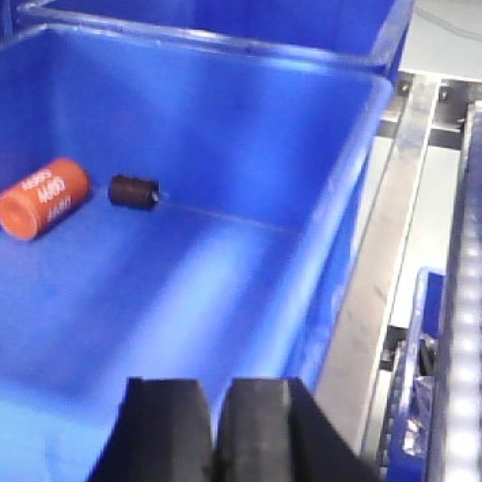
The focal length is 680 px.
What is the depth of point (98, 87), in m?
0.633
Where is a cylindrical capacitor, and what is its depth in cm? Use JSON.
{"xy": [29, 207], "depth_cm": 57.6}
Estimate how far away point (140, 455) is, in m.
0.090
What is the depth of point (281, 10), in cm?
104.1
